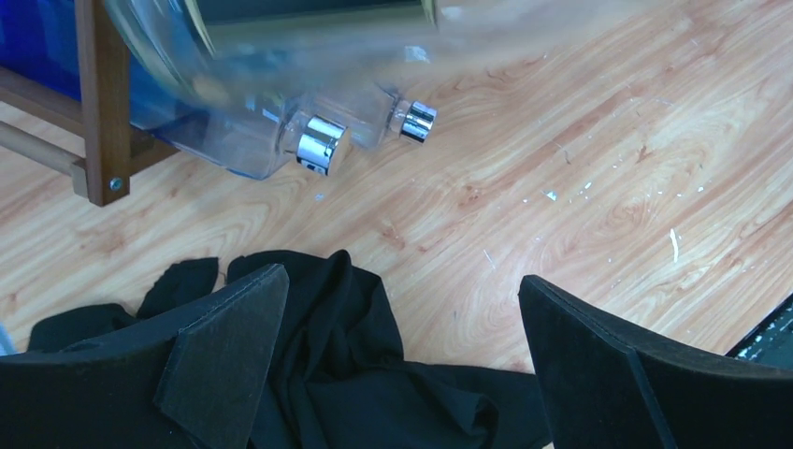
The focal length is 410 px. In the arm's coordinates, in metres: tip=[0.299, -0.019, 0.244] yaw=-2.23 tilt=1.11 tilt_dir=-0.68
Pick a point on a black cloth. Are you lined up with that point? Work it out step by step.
Black cloth: at (351, 398)
Spot straight below the gripper: (392, 306)
Offset right in the image: about -0.029 m
Offset up in the image: about -0.069 m
Image right, in the arm's axes = (cos(yaw), sin(yaw)) = (cos(-2.23), sin(-2.23)) = (-0.612, -0.790)
Image up, in the arm's axes = (-sin(yaw), cos(yaw)) = (0.790, -0.612)
Move = offset right * image right + offset up * image up = -0.029 * (-0.612, -0.790) + (-0.069) * (0.790, -0.612) = (-0.037, 0.065) m
Goal = tip + move = (0.299, -0.019) + (-0.037, 0.065) = (0.262, 0.046) m
Distance to move = sqrt((-0.037)^2 + 0.065^2) = 0.075 m
Lined up (within 0.02 m)? 0.075 >= 0.02, so no
